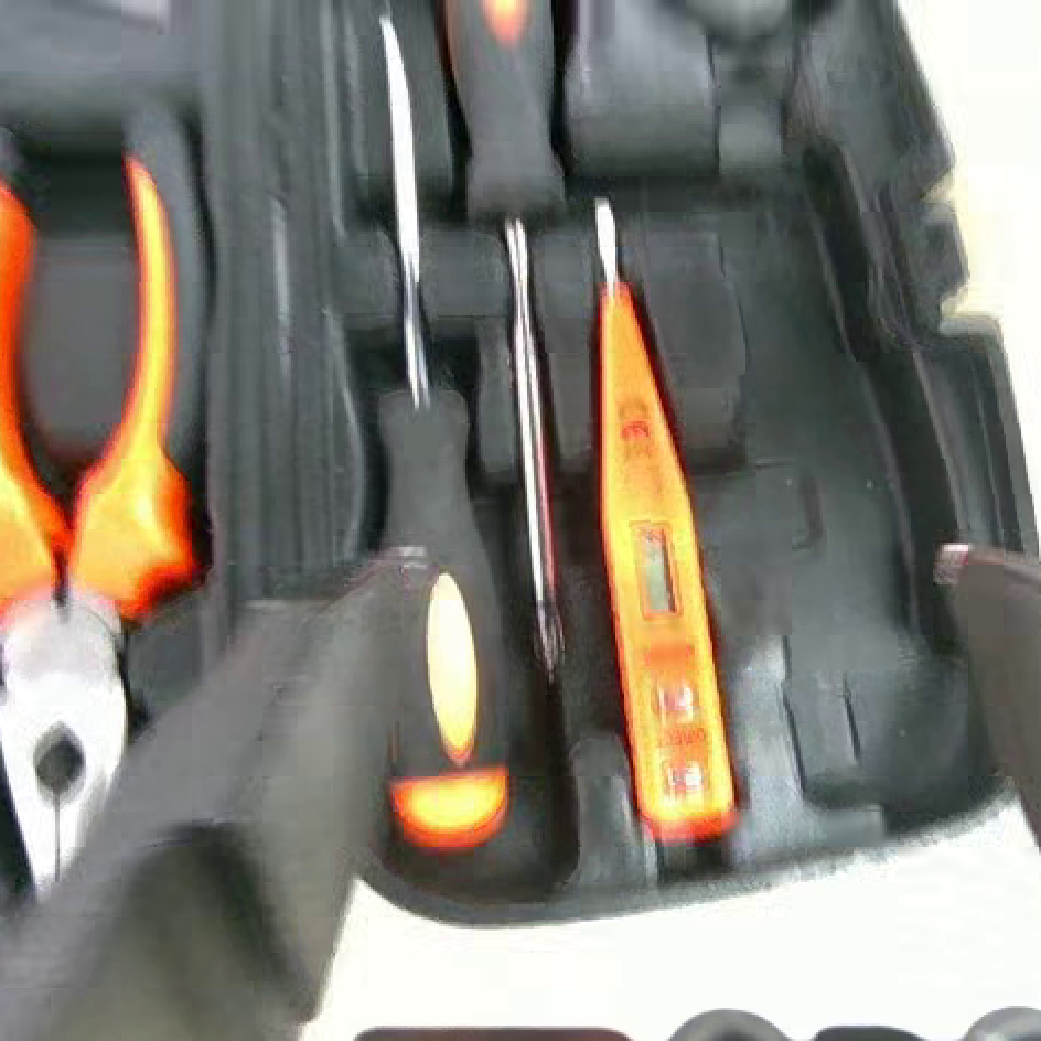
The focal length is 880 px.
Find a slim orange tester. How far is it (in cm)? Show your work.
Position in the image: (660, 620)
Opposite edges: (601, 528), (693, 516)
Size in pixels = √((693 - 601)² + (528 - 516)²) = 93 px
Physical size ≈ 1.7 cm
Depth = focal length · physical size / size in pixels = 880 · 1.7 / 93 = 16.1 cm
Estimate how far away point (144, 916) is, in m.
0.075
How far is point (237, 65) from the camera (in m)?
0.177
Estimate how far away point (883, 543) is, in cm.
17.8
